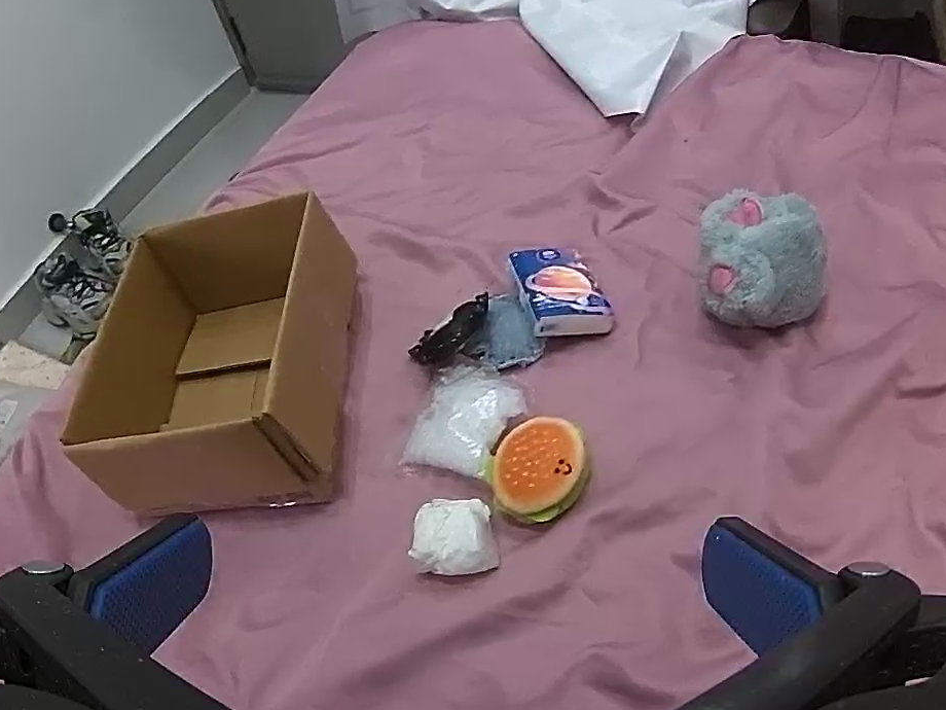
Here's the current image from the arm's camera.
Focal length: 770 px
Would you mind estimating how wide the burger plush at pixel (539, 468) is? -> The burger plush at pixel (539, 468): about 55 millimeters.
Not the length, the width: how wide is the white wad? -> Probably around 43 millimeters.
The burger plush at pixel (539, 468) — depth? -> It's 394 millimeters away.
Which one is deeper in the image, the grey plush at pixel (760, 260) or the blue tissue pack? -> The blue tissue pack is more distant.
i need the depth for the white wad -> 382 millimeters from the camera.
